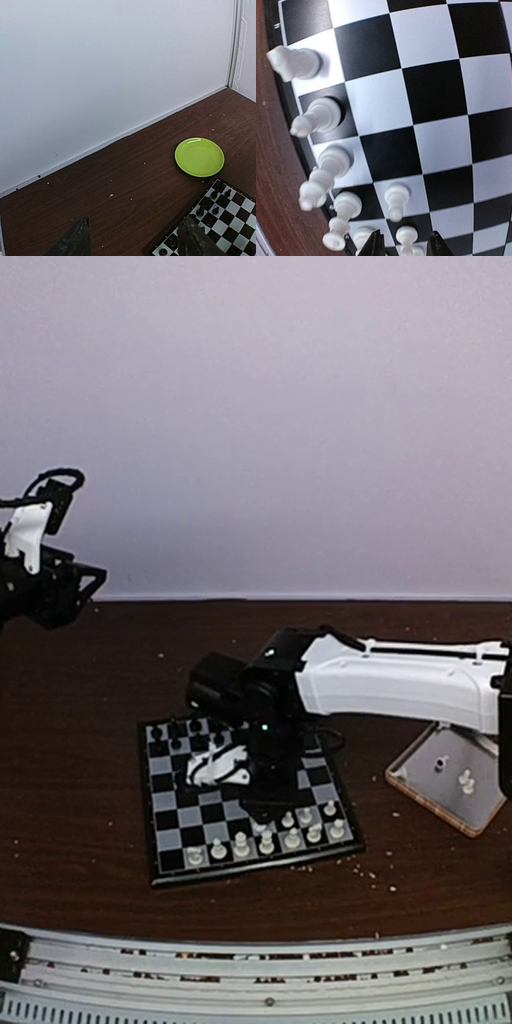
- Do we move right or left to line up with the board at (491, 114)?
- right
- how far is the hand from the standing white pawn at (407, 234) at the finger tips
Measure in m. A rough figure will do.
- 0.04 meters
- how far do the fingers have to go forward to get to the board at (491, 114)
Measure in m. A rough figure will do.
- 0.04 meters
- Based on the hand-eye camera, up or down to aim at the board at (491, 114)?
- up
